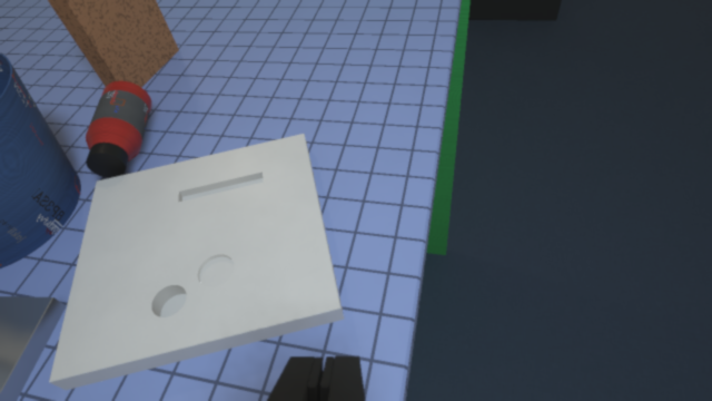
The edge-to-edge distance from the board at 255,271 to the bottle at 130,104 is 0.009 metres.
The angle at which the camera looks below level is 50 deg.
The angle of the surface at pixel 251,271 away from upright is 90 deg.
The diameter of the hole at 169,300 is 0.023 metres.
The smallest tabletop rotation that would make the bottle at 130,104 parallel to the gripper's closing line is 83 deg.
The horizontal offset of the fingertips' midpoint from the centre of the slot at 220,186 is 0.219 metres.
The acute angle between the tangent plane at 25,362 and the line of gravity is 1 deg.
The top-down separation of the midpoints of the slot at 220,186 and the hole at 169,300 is 0.099 metres.
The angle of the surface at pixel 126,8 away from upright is 0 deg.
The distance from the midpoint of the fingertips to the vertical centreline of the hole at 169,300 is 0.156 metres.
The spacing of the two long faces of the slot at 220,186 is 0.011 metres.
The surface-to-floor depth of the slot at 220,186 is 0.007 metres.
